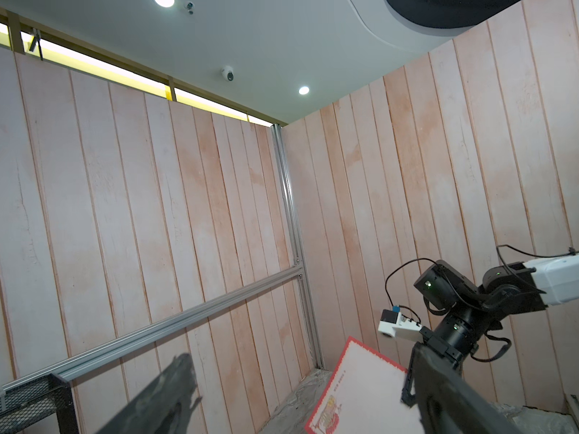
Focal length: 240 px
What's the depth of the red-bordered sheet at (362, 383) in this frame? 0.411 m, roughly.
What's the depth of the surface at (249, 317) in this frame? 0.764 m, roughly.
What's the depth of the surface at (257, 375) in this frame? 0.738 m, roughly.
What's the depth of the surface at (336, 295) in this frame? 0.897 m, roughly.
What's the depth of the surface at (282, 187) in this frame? 0.985 m, roughly.
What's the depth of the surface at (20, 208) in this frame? 0.448 m, roughly.
